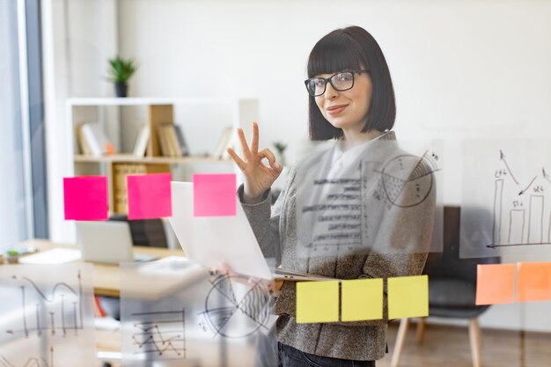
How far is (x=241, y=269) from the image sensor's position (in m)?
1.15

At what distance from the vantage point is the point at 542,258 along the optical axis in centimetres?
130

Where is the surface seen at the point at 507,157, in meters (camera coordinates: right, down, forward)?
(0.51, -0.06, 1.29)

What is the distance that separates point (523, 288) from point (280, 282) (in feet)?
1.83

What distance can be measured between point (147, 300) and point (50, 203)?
1.80 metres

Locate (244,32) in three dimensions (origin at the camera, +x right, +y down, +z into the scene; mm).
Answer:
(-185, -898, 3459)

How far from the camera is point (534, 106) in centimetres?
150

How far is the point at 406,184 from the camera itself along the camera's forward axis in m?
1.17

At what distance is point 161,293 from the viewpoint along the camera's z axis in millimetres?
1229

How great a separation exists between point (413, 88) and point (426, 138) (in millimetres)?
1567

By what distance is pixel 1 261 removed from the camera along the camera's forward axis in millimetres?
1245

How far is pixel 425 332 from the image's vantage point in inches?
120

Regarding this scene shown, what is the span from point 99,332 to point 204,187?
0.45 metres

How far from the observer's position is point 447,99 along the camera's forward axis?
2879 mm

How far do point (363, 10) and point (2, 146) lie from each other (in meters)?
1.94

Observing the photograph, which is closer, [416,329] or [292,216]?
[292,216]

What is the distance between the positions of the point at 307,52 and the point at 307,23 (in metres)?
1.96

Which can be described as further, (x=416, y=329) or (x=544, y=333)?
(x=416, y=329)

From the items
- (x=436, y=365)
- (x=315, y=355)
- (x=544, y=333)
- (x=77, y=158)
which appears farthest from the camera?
(x=77, y=158)

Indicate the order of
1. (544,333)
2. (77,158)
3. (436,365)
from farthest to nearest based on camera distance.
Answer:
1. (77,158)
2. (436,365)
3. (544,333)

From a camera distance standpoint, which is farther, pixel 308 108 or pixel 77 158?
pixel 77 158

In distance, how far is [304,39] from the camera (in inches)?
123

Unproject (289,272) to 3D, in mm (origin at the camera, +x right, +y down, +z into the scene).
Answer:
(27, 176, 1155)
